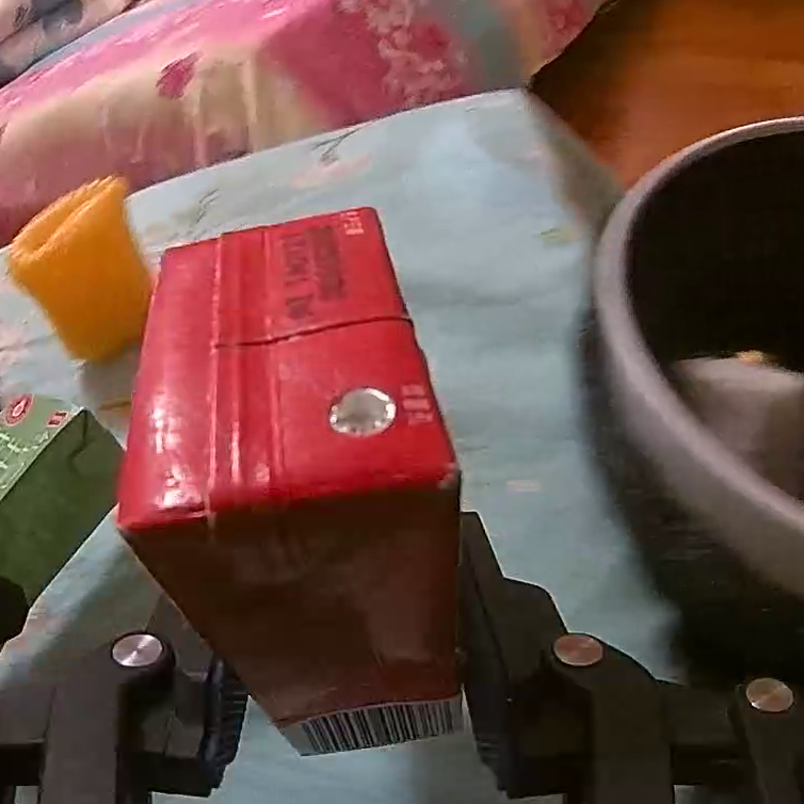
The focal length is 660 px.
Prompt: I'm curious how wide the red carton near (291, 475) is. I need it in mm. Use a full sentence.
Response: The real-world width of the red carton near (291, 475) is close to 33 millimetres.

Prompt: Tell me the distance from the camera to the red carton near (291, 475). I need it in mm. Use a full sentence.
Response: The z-distance from the camera to the red carton near (291, 475) is 62 millimetres.

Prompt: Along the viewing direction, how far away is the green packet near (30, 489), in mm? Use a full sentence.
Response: The z-distance from the camera to the green packet near (30, 489) is 168 millimetres.

